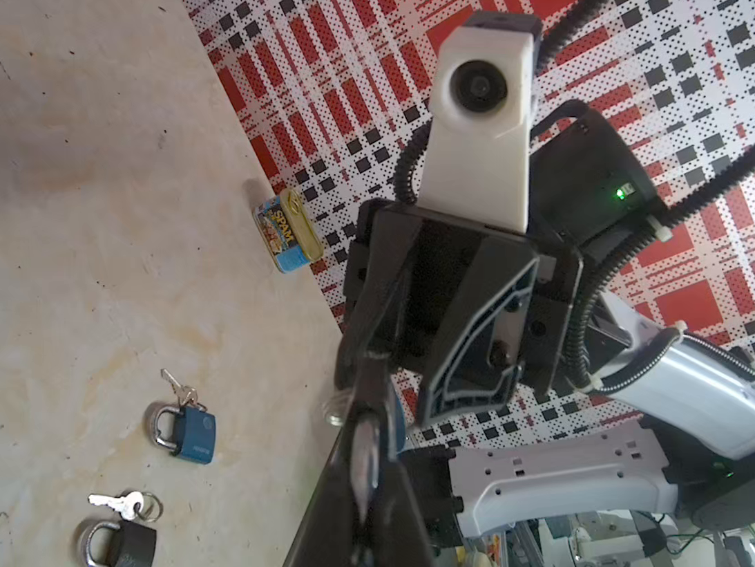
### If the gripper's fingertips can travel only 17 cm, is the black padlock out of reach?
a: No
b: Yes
b

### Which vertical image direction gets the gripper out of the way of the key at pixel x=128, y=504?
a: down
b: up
b

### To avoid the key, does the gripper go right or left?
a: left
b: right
b

